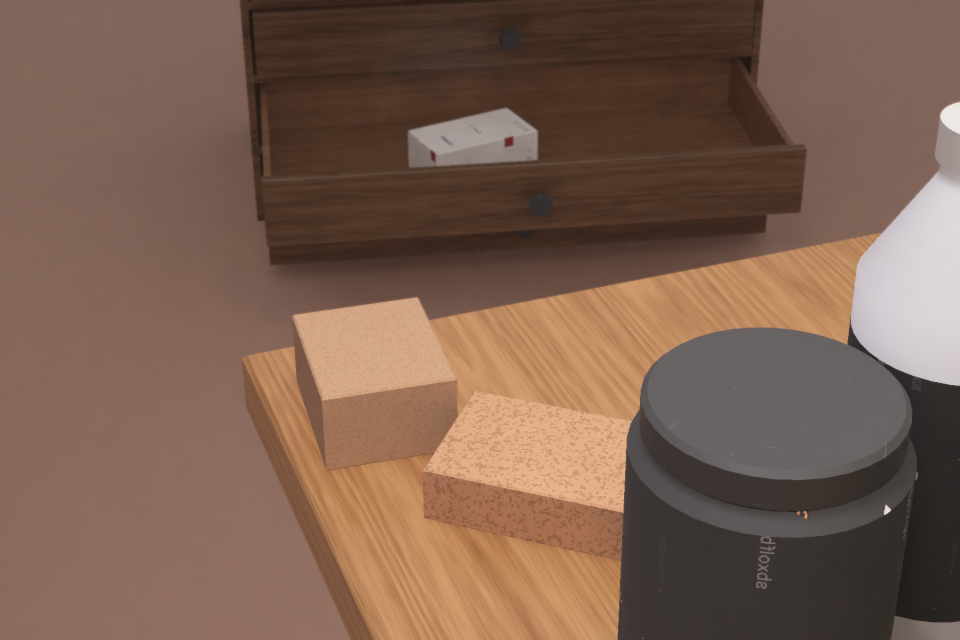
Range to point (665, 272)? 7.2 feet
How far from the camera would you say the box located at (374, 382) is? 2.3 feet
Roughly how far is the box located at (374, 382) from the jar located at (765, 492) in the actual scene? 0.7 feet
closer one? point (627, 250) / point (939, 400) point (939, 400)
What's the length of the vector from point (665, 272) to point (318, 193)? 1.5 feet
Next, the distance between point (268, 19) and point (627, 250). 1.7 feet
